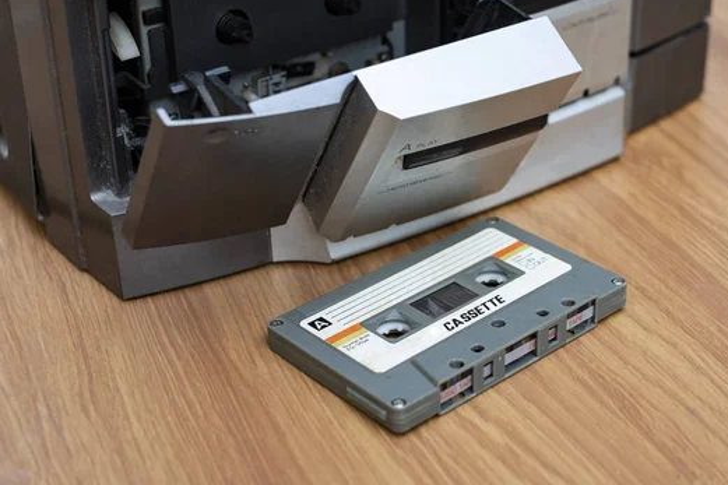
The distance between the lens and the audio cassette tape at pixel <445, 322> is 622 millimeters.
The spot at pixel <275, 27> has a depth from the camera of 664 millimeters.
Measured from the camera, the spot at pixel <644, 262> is 673 millimeters away.
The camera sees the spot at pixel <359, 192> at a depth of 630 millimeters.
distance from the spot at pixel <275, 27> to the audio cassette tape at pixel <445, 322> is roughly 121 millimeters
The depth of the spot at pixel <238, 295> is 655 millimeters.
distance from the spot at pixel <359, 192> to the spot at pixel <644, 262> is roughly 109 millimeters
